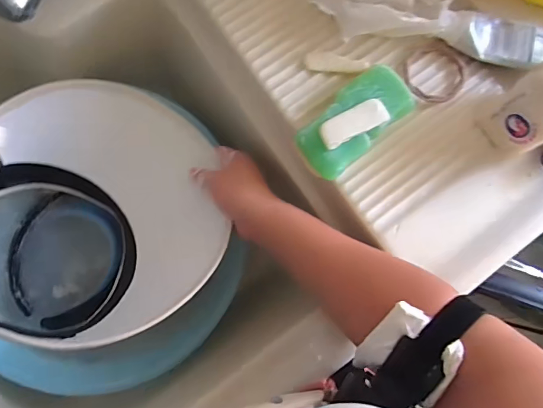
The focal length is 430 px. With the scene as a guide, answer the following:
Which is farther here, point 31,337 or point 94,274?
point 94,274

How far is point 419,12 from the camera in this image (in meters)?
0.403

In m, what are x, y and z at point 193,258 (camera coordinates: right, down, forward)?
(-0.089, 0.061, 0.482)

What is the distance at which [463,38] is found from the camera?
1.326 ft

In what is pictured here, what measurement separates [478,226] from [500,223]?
21mm

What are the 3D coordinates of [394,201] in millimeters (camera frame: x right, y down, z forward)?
(108, -2, 383)

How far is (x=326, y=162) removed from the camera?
0.367 m

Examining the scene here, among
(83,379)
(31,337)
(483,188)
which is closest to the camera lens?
(31,337)

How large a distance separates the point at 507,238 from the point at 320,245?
17.1 cm

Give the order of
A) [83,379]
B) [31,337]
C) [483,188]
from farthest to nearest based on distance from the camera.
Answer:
[83,379]
[483,188]
[31,337]

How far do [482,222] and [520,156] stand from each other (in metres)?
0.072

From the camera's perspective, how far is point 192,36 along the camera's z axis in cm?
43.4

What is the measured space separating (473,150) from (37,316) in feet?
1.617

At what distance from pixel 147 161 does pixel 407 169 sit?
0.271 meters

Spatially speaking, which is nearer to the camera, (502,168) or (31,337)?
(31,337)

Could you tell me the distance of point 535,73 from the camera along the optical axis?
351mm

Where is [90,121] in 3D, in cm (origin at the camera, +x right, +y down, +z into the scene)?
(-19.2, -8.7, 44.6)

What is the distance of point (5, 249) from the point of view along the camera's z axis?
0.483 metres

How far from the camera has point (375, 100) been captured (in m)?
0.371

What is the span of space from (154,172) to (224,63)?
0.472ft

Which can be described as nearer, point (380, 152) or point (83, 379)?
point (380, 152)

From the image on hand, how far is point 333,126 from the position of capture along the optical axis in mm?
368

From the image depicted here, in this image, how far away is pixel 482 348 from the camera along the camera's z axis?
292mm
